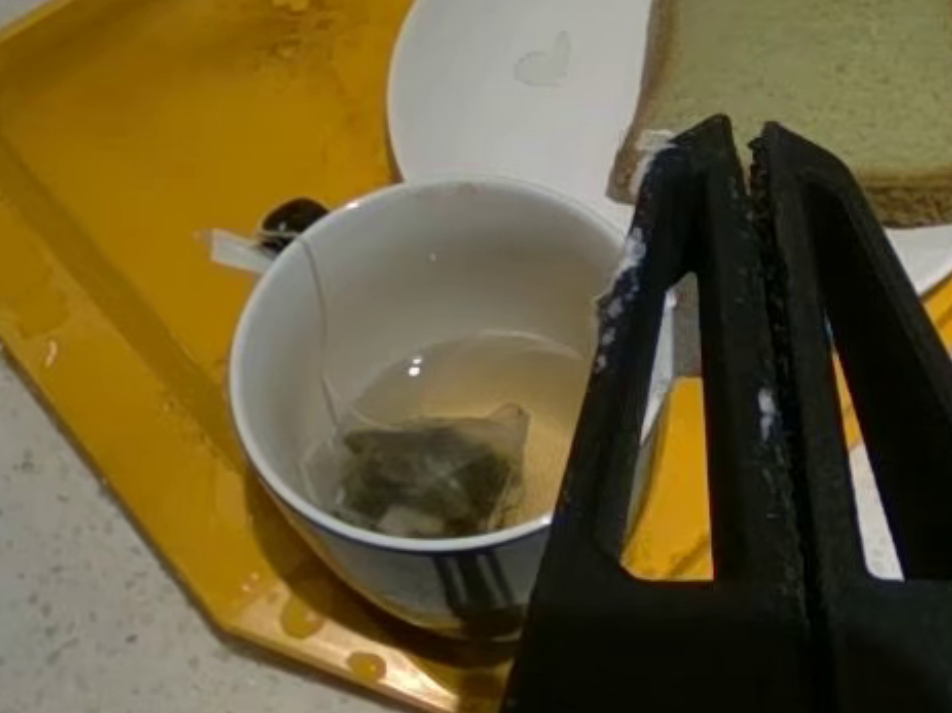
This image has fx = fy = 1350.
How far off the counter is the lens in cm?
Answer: The camera is at 33.5 cm.
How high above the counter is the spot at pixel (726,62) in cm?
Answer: It's 2.5 cm up.
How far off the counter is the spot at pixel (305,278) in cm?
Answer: Its height is 9.1 cm.
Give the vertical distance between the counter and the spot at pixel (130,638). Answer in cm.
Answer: Its height is 0.0 cm.
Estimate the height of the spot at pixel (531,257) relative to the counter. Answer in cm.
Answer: It's 7.8 cm up.
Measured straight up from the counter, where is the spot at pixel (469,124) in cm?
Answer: Its height is 1.7 cm.
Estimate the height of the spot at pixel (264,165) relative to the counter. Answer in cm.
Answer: It's 0.0 cm up.
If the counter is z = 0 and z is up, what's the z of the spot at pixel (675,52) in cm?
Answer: Its height is 2.5 cm.
